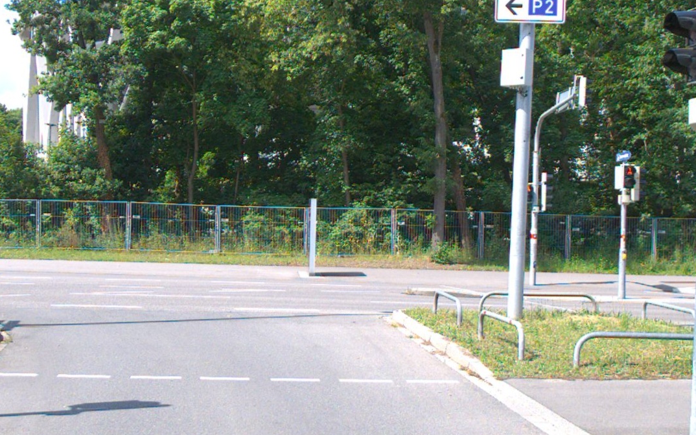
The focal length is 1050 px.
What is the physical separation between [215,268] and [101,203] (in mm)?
9381

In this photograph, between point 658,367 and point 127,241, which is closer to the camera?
point 658,367

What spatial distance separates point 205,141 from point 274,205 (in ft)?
17.6

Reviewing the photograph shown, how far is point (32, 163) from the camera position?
144 ft

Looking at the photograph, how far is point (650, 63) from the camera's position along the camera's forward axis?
156 feet

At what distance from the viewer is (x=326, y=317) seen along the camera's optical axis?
16347mm

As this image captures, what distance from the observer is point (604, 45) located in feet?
180

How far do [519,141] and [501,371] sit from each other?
107ft

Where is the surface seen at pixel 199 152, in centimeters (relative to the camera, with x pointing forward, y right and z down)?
(4496, -643, -271)

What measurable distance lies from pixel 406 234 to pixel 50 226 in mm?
14640

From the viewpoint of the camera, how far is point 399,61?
4199 cm

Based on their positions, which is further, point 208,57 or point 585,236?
point 585,236

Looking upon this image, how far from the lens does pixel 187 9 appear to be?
40.4 m

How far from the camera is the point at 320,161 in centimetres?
4367

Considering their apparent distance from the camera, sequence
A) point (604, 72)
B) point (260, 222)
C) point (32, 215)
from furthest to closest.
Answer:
point (604, 72)
point (260, 222)
point (32, 215)

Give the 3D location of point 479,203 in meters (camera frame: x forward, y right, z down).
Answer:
(45.02, 5.61, -0.55)

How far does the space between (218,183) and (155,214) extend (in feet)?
22.8

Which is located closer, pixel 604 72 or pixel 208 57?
pixel 208 57

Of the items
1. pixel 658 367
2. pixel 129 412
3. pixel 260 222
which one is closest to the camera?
pixel 129 412

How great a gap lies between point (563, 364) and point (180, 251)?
1230 inches

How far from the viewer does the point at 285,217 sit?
4272cm

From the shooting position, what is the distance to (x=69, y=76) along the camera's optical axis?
40985 mm

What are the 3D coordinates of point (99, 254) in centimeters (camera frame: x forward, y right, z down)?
(3896, -934, 133)
